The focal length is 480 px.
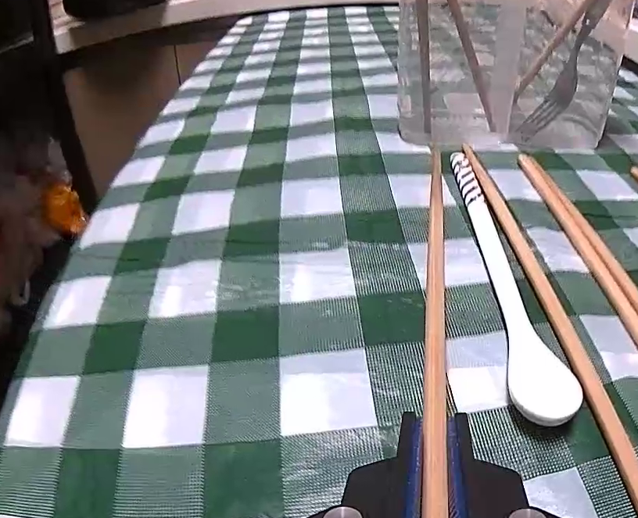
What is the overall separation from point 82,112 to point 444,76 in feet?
2.38

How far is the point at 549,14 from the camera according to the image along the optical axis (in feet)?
0.77

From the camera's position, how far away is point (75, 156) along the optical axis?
0.79 meters

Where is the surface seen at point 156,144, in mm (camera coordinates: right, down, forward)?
(-121, -84, 332)

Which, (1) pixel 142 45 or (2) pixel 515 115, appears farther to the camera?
(1) pixel 142 45

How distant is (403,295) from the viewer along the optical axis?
7.43 inches

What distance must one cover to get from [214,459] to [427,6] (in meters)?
0.24

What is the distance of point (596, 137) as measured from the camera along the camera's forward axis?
279mm

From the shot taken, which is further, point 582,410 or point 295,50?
point 295,50

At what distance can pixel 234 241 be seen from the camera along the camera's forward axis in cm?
22.7

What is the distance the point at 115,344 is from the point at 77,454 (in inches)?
1.98

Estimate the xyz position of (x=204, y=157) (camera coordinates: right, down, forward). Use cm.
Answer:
(-7.6, -6.6, 30.4)

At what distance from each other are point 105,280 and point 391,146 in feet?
0.60

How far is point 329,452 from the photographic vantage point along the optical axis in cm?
13.9

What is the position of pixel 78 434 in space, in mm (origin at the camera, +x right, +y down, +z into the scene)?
(-91, 59, 152)

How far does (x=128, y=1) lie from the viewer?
617 millimetres

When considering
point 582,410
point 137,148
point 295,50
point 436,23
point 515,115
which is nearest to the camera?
point 582,410

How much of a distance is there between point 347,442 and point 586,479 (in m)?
0.07

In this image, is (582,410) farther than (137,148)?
No

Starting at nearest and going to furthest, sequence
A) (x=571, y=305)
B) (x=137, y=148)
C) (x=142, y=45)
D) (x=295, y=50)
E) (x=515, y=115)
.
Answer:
(x=571, y=305)
(x=515, y=115)
(x=137, y=148)
(x=295, y=50)
(x=142, y=45)

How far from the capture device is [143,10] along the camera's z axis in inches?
25.63

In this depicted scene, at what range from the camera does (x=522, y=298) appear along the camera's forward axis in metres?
0.18

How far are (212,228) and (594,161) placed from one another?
23.3 cm
